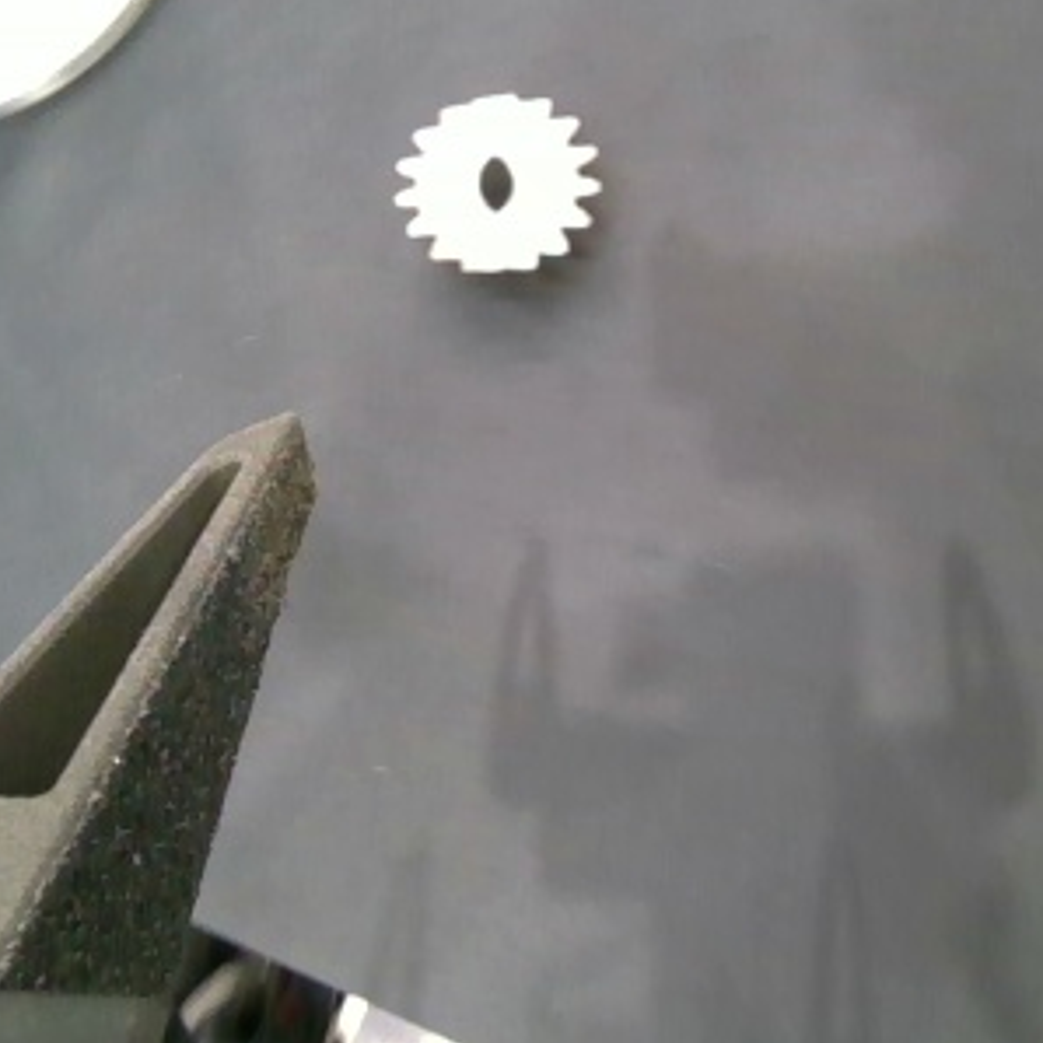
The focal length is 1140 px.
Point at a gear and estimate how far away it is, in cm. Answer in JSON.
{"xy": [502, 131], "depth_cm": 26.5}
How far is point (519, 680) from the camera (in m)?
0.287
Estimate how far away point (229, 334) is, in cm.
29.6
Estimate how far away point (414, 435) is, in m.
0.291
